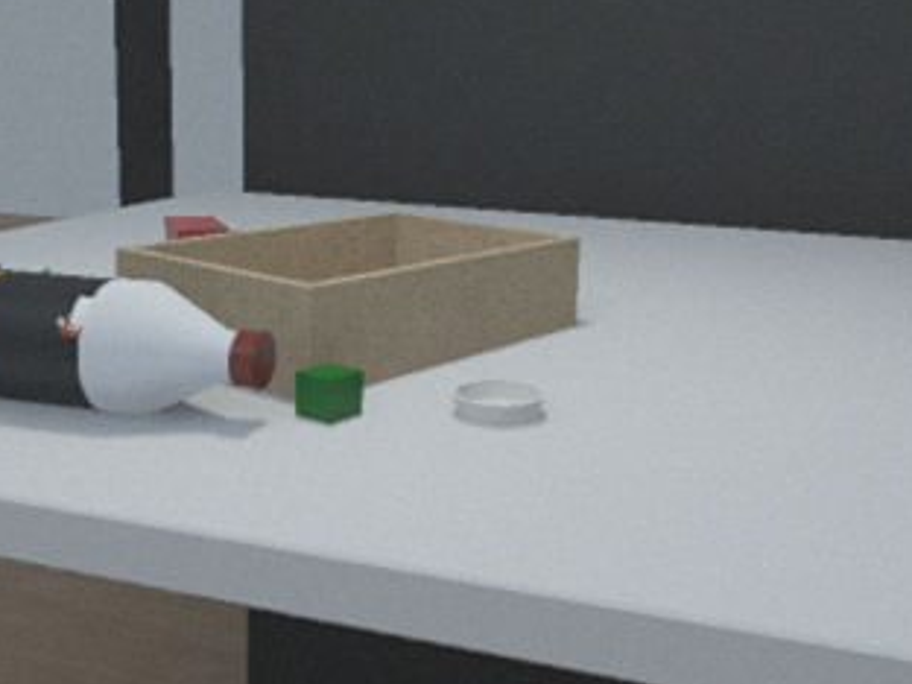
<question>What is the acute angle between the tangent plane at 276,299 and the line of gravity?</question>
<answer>1 degree</answer>
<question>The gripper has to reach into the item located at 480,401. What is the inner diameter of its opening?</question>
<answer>4.6 cm</answer>
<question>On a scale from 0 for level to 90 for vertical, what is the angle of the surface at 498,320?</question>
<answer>90 degrees</answer>
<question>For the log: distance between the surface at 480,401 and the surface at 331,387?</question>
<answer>9.0 cm</answer>
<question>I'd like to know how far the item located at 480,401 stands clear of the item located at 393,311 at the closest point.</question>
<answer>6.1 cm</answer>
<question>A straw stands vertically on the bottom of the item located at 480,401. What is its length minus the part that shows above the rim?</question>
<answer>1.0 cm</answer>
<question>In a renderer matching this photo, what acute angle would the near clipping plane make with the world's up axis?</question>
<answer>14 degrees</answer>
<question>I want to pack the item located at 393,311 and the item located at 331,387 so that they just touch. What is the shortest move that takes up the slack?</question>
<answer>1.1 cm</answer>
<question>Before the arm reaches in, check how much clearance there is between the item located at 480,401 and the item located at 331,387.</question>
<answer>4.7 cm</answer>
